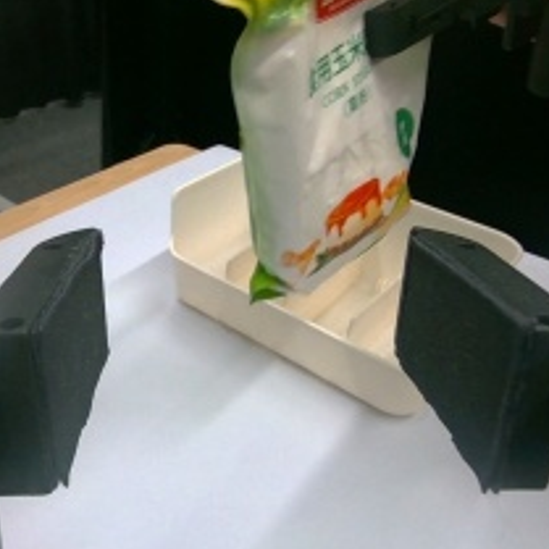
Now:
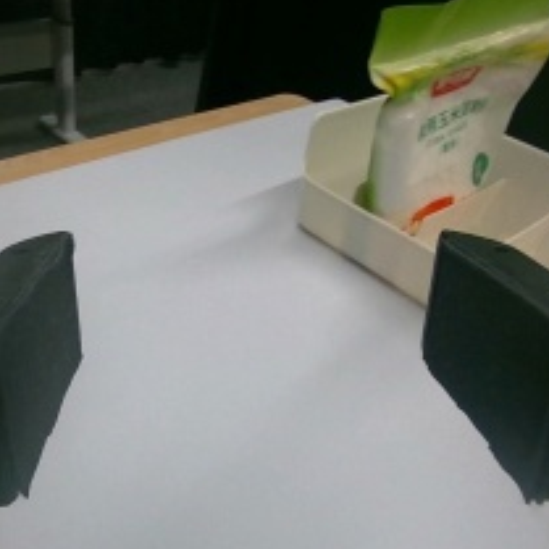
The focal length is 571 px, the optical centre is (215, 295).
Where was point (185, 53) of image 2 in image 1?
[86, 92]
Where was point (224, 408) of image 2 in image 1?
[100, 535]
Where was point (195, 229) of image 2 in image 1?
hidden
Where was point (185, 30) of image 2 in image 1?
[84, 68]
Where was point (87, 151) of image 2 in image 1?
out of view
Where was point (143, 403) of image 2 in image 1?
[11, 547]
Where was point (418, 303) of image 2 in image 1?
[302, 369]
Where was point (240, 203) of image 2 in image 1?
[119, 282]
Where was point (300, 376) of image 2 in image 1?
[181, 479]
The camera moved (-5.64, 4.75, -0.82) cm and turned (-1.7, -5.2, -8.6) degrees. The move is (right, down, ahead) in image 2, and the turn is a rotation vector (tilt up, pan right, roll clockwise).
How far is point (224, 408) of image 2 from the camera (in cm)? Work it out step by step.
Same point in image 1: (100, 535)
Lens distortion: small
Without the rotation = (100, 535) rotated by (1.7, 5.2, 8.6) degrees = (122, 496)
Parallax in x = 122 - 224 = -102 px
Pixels from centre = 122 - 215 = -93 px
Depth = (focal length * move right - pixels from centre * move ahead) / parallax = (571 * (-5.64) - (-93) * (-0.82)) / (-102) = (-3220.44 - 76.26) / (-102) = -3296.7 / (-102) = 32.3 cm
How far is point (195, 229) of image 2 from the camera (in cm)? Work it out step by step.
Same point in image 1: hidden, so can't triangulate
Estimated depth: about 46.2 cm
